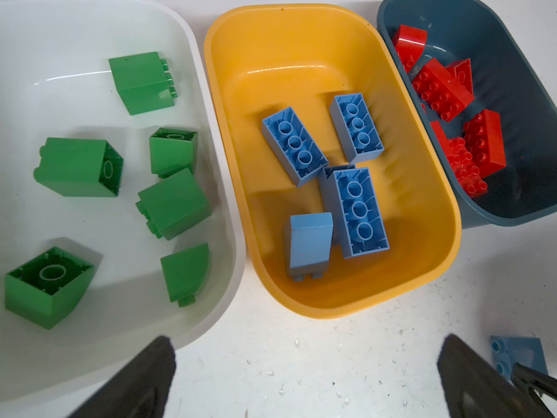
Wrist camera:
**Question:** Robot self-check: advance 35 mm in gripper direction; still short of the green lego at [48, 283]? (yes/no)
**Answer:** yes

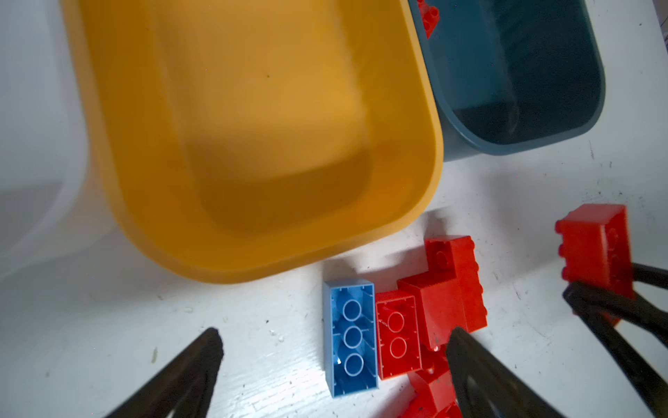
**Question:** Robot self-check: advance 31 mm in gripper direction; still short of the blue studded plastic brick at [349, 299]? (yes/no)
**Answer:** yes

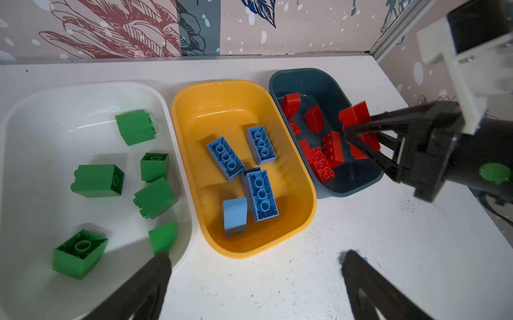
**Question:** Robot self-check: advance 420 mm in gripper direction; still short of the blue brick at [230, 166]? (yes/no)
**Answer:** no

